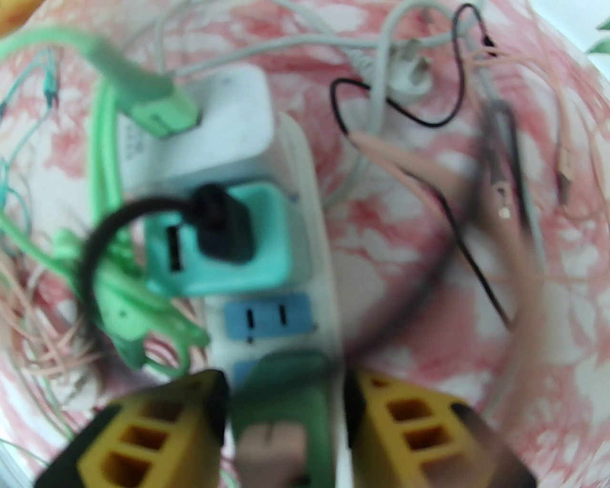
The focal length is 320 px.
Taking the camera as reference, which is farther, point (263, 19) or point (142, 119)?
point (263, 19)

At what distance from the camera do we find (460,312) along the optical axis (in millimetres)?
141

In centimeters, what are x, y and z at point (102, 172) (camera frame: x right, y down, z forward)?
(-4.3, -1.4, 6.4)

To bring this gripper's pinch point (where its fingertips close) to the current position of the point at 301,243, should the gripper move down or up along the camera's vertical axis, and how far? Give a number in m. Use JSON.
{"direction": "up", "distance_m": 0.045}

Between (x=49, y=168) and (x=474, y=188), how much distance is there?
0.971ft

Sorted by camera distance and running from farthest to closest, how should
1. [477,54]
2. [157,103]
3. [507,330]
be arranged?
[477,54] → [507,330] → [157,103]

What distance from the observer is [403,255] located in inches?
5.90

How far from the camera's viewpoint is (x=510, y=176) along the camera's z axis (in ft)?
0.48

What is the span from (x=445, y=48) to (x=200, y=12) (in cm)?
18.5

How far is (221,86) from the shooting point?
0.256 ft

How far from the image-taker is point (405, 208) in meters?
0.15

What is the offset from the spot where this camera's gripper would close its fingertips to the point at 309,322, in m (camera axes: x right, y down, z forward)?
(0.006, -0.015, 0.025)

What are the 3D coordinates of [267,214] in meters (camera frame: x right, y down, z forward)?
(-0.004, -0.004, 0.075)

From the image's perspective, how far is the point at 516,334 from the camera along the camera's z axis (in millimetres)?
133

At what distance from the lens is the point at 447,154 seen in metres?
0.15

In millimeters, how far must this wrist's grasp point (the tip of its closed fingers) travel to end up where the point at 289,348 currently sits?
26

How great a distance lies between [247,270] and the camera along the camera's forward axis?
0.240 ft

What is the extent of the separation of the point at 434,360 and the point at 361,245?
0.07 meters

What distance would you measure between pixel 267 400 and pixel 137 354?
0.05m

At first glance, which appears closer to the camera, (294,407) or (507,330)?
(294,407)

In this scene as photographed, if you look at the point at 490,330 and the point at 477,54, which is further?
the point at 477,54

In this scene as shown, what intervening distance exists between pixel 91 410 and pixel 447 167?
0.27m

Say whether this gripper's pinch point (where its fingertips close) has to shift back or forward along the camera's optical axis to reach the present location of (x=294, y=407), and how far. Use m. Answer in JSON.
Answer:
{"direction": "back", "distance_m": 0.019}

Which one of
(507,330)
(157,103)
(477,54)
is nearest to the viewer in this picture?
(157,103)

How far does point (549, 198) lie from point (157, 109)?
20.7 centimetres

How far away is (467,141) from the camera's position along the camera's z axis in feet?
0.51

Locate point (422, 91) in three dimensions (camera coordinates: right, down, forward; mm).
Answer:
(69, -70, 137)
